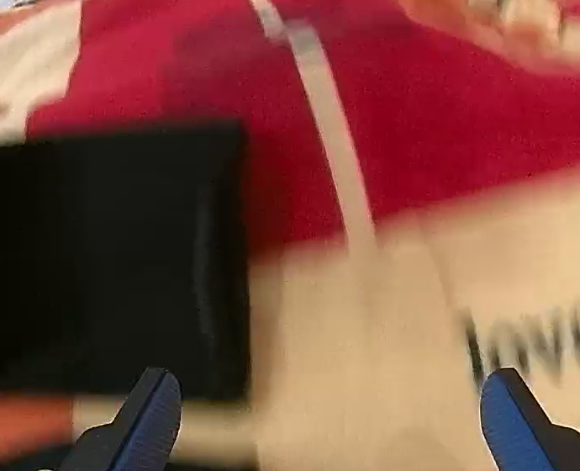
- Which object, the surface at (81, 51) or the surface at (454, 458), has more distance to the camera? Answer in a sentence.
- The surface at (81, 51) is further.
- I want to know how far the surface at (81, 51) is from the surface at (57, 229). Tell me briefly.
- Somewhere around 17.1 centimeters.
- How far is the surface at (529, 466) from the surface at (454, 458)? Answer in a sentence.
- It's about 7.3 centimeters.
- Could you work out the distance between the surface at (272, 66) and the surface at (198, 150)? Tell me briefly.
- 4.3 centimeters
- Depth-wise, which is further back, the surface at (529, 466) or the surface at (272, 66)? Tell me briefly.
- The surface at (272, 66), by depth.
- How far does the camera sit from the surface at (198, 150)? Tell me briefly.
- Maybe 19.2 centimeters.
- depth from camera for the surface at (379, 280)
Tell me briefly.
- Roughly 18.0 centimeters.
